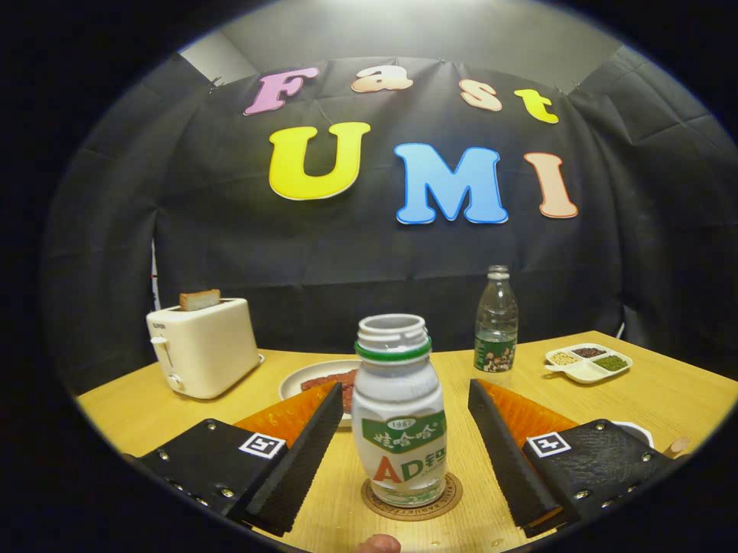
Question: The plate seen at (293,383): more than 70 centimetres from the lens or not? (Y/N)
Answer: N

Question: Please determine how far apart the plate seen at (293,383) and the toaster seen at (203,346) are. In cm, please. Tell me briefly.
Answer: That's roughly 15.3 centimetres.

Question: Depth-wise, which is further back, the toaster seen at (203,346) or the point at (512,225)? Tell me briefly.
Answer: My answer is the point at (512,225).

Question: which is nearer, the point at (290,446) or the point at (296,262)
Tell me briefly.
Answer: The point at (290,446) is closest.

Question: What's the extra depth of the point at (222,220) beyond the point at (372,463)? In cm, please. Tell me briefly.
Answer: My estimate is 58.0 centimetres.

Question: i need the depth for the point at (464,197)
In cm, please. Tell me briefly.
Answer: Its depth is about 67.5 centimetres.

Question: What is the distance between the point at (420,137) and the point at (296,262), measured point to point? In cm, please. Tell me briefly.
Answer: It comes to 58.6 centimetres.

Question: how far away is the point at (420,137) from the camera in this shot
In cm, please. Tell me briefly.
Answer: Roughly 68.8 centimetres.

